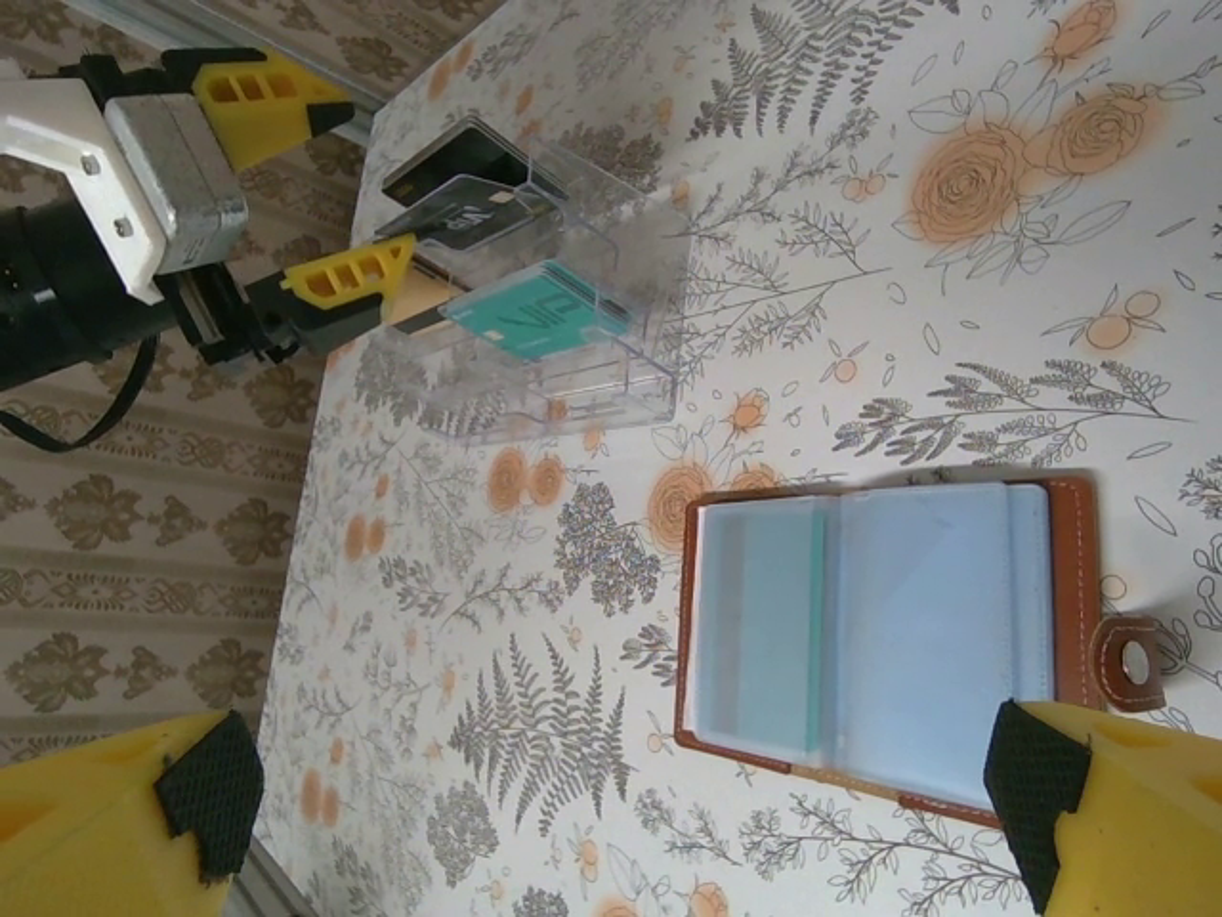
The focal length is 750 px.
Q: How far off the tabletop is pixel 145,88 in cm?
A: 22.9 centimetres
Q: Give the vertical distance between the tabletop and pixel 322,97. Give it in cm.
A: 16.6 centimetres
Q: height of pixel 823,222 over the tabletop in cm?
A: 0.0 centimetres
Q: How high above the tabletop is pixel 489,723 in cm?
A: 0.0 centimetres
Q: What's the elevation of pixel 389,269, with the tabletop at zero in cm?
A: 13.1 centimetres
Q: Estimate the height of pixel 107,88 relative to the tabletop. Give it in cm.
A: 23.8 centimetres
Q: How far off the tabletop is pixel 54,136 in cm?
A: 24.6 centimetres
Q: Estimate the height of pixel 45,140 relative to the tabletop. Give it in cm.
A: 24.8 centimetres
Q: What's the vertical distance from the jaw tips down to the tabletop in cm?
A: 18.0 centimetres
